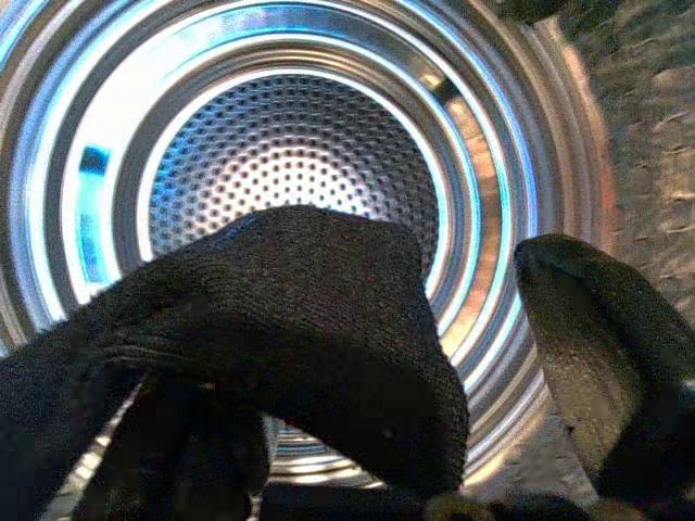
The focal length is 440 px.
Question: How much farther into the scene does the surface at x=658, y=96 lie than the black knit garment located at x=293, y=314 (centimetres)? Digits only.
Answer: 30.6

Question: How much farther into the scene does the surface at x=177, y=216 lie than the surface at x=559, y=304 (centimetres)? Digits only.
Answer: 35.2

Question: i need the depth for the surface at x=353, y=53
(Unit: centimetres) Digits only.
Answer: 43.8

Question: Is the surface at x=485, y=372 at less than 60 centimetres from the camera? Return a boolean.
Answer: True

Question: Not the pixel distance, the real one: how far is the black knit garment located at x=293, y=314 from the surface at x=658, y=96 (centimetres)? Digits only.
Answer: 43.4

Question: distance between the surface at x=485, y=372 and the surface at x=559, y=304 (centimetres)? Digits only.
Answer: 38.8

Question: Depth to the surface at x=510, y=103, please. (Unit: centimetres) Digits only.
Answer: 42.8

